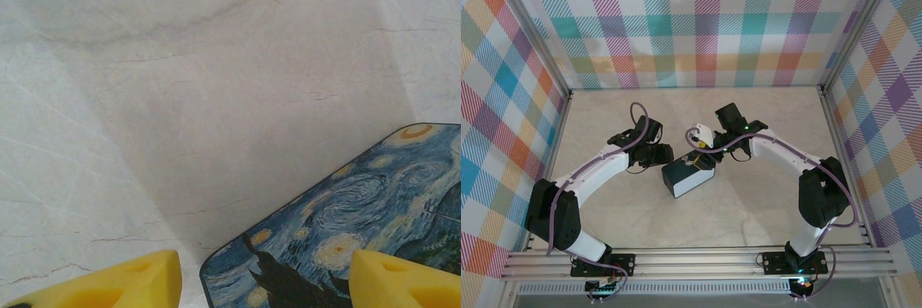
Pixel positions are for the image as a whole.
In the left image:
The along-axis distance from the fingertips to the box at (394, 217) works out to 36 mm.
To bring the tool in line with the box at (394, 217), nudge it right.
